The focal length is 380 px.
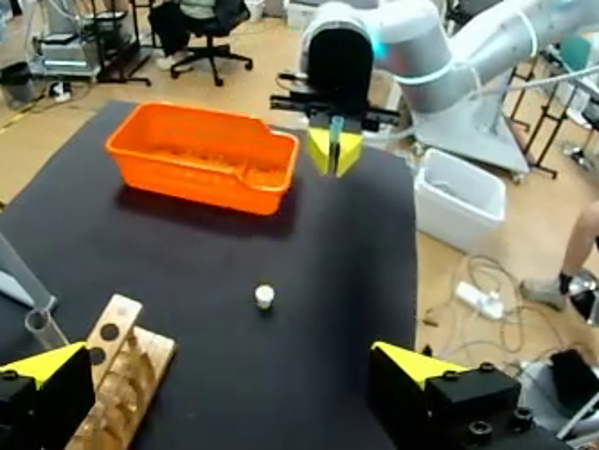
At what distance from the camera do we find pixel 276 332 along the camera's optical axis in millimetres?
473

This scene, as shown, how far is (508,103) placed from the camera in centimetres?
292.6

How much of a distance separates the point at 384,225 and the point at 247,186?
0.238m

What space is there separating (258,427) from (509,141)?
8.289 feet

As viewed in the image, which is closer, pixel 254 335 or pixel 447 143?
pixel 254 335

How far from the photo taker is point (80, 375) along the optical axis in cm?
8.8

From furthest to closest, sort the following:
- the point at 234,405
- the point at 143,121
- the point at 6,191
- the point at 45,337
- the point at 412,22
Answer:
the point at 6,191
the point at 143,121
the point at 412,22
the point at 234,405
the point at 45,337

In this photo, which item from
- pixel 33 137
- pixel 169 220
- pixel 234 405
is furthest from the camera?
pixel 33 137

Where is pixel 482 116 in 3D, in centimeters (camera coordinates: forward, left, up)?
(223.3, -122.8, 68.0)

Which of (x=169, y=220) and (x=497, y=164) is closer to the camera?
(x=169, y=220)

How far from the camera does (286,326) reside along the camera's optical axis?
0.481m

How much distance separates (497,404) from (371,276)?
489 mm

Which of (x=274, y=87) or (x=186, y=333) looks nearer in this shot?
(x=186, y=333)

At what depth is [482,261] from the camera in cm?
166.5

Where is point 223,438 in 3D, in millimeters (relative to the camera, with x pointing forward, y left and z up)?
(371, 74, -237)

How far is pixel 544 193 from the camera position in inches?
84.83

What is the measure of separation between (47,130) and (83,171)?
175.4 cm

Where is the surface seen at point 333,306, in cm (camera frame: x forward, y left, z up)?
(51.2, -4.8, -11.1)

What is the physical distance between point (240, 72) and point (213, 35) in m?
0.380

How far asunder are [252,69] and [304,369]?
2523 mm

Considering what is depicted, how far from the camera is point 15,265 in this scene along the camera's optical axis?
361 millimetres

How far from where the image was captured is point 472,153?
6.814 ft

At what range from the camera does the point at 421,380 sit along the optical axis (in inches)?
3.28
